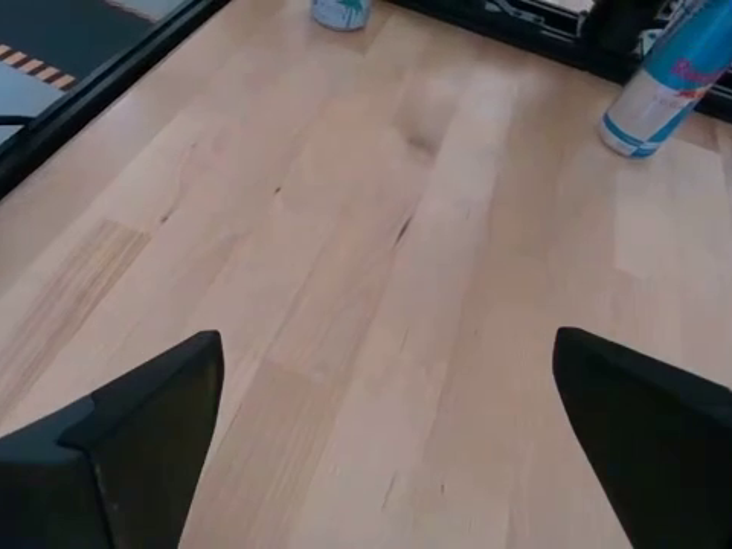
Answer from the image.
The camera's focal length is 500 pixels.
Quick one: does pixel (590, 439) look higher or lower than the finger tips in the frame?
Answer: lower
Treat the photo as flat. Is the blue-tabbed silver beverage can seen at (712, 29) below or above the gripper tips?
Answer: above
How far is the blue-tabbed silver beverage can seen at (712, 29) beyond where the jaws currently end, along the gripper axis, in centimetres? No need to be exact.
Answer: 27 cm
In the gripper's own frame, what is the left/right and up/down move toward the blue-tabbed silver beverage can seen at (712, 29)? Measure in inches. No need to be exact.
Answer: 10 in right and 4 in up
